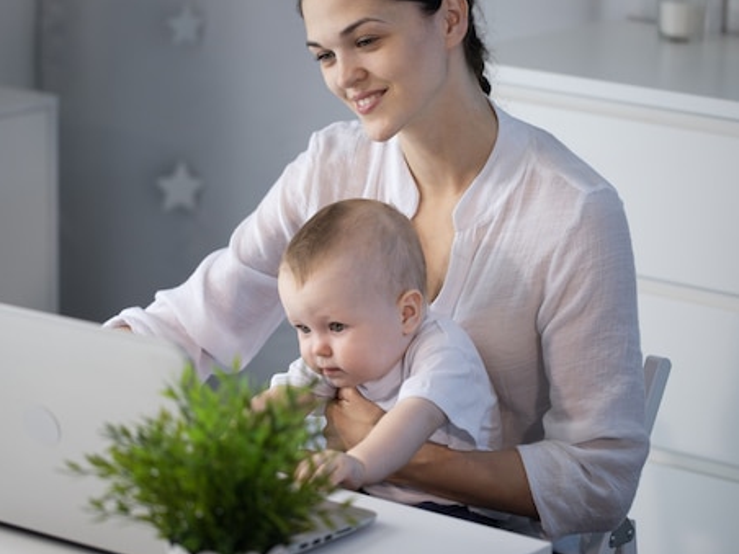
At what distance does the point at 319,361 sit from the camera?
2743mm

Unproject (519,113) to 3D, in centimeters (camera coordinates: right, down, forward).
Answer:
(25, -28, 412)

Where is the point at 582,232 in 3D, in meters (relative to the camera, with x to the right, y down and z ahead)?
(0.25, -0.05, 2.87)

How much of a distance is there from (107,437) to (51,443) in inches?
6.7

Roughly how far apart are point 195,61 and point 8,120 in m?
0.54

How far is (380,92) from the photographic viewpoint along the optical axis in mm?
2933

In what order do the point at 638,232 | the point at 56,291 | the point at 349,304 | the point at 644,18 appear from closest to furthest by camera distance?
the point at 349,304 → the point at 638,232 → the point at 644,18 → the point at 56,291

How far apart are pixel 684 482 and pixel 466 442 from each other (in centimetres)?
137

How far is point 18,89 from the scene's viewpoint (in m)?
5.65

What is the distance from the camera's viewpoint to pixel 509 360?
2.94 meters

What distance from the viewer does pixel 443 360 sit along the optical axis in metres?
2.68

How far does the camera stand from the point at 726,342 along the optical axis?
3.94 meters

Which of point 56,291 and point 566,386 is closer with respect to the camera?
point 566,386

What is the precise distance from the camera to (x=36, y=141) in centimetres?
546

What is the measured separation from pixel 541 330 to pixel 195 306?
0.54 meters

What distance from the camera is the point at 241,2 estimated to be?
553cm

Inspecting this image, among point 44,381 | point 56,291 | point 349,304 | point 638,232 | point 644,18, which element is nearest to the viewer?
point 44,381

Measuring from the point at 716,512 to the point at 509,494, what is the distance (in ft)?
4.51

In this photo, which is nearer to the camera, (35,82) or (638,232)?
(638,232)

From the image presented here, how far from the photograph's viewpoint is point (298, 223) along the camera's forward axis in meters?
3.24

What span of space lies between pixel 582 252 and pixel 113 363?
1.01 meters

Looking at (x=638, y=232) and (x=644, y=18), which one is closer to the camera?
(x=638, y=232)

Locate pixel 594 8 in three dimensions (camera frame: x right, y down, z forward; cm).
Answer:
(45, -54, 484)
